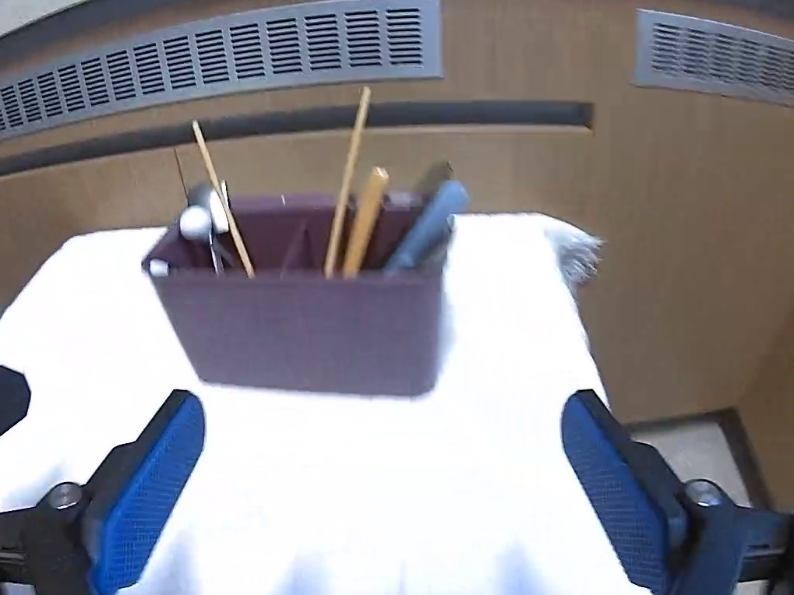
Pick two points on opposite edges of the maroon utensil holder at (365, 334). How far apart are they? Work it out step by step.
Real size ≈ 13.1 cm
Edge pixels: (289, 390), (295, 196)
Size in pixels = √((295 - 289)² + (390 - 196)²) = 194 px
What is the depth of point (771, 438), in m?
0.568
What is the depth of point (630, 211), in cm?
48.3
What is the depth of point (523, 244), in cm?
44.7
